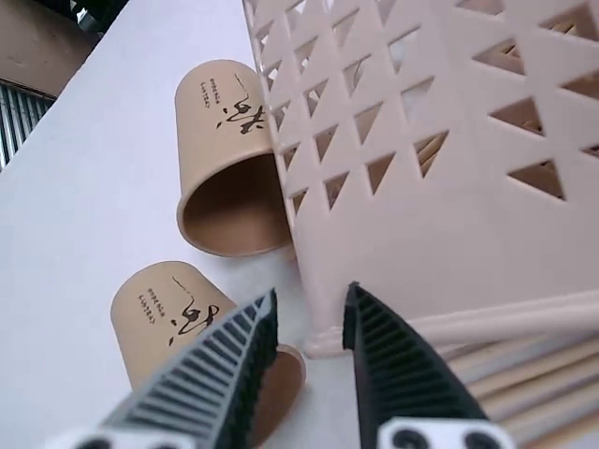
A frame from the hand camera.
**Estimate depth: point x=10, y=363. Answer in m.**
0.324 meters

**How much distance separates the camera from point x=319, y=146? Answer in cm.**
14.7 centimeters

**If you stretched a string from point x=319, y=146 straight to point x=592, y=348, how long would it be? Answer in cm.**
12.1 centimeters

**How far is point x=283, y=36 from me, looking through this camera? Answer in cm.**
15.9 centimeters

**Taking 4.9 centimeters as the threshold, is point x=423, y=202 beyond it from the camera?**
yes

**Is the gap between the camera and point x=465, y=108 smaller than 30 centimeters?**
yes

